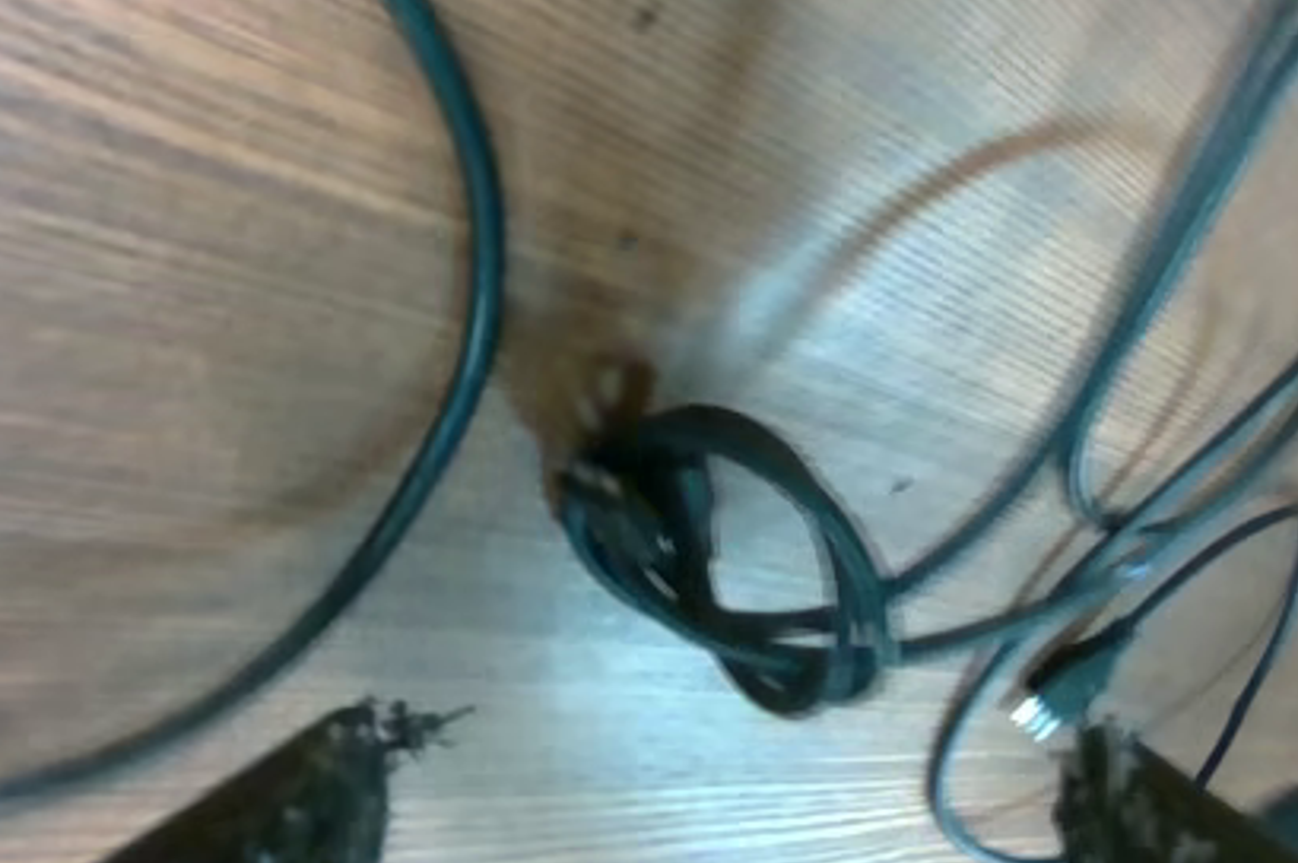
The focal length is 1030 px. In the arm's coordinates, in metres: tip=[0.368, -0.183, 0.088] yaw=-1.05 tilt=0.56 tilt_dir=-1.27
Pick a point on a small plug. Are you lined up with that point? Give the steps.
Small plug: at (1067, 683)
Spot straight below the gripper: (414, 322)
Error right in the picture ≈ 0.201 m
Error up in the picture ≈ -0.200 m
Picture right, in the arm's axes = (cos(yaw), sin(yaw)) = (cos(-1.05), sin(-1.05)) = (0.498, -0.867)
Picture up, in the arm's axes = (-sin(yaw), cos(yaw)) = (0.867, 0.498)
Move = error right × picture right + error up × picture up = 0.201 × (0.498, -0.867) + (-0.200) × (0.867, 0.498) = (-0.073, -0.274) m
Goal = tip + move = (0.368, -0.183) + (-0.073, -0.274) = (0.295, -0.457) m
Distance to move = √((-0.073)² + (-0.274)²) = 0.284 m
Lined up (within 0.02 m)? 0.284 ≥ 0.02, so no
